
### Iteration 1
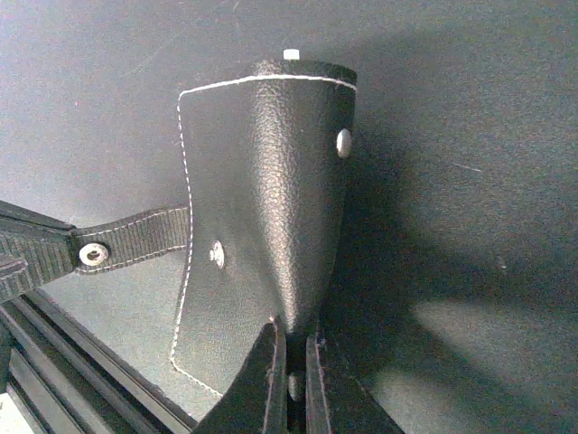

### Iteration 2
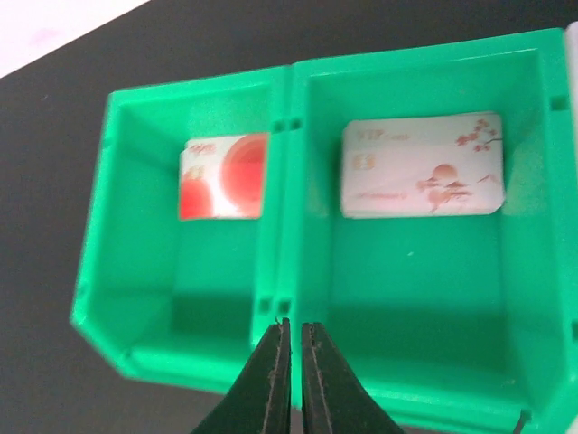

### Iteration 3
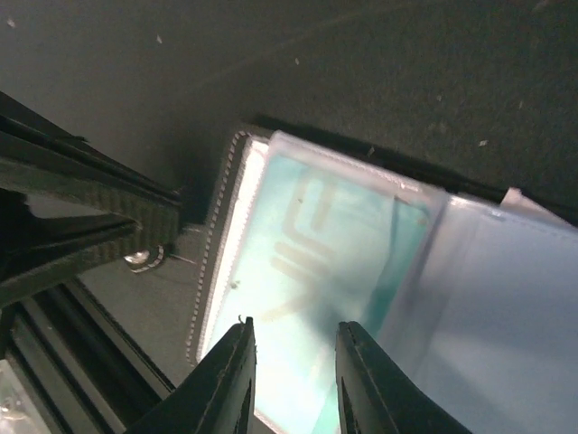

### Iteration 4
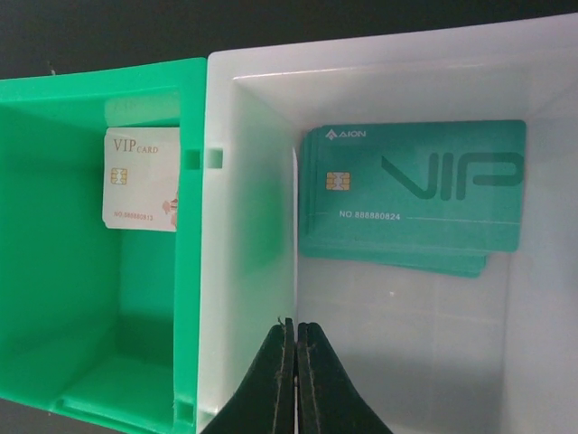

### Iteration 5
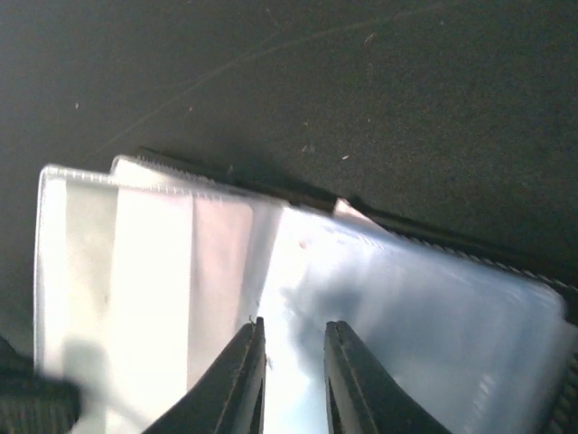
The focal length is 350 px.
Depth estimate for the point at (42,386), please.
10.7 centimeters

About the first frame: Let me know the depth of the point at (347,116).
7.9 centimeters

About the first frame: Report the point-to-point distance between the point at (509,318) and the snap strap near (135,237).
12.8 centimeters

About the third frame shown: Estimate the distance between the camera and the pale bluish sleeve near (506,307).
9.2 centimeters

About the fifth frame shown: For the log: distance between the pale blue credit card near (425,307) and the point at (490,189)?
3.4 centimeters

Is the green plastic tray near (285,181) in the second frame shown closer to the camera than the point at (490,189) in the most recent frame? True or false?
False

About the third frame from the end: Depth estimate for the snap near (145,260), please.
16.7 centimeters

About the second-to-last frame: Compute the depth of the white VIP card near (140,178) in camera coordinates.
19.3 centimeters

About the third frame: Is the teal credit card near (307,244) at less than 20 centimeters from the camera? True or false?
True

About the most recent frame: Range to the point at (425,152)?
9.6 centimeters

